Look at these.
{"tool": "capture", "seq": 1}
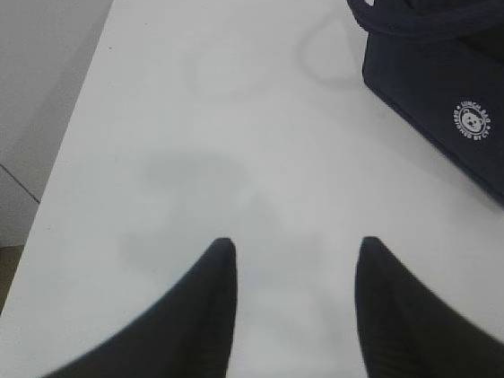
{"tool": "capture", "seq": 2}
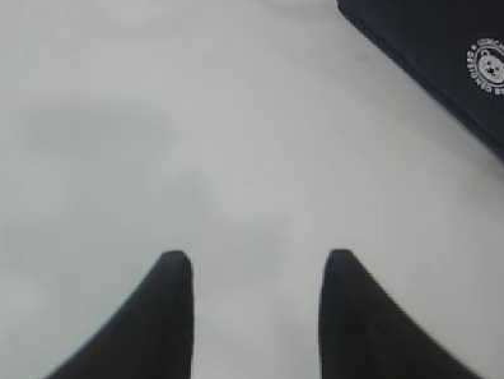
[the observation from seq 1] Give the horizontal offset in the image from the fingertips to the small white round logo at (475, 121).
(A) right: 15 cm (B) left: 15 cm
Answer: (A)
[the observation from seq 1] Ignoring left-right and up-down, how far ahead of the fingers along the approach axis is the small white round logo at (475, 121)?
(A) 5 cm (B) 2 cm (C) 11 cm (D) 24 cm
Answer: (D)
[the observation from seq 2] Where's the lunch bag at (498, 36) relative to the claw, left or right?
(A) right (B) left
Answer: (A)
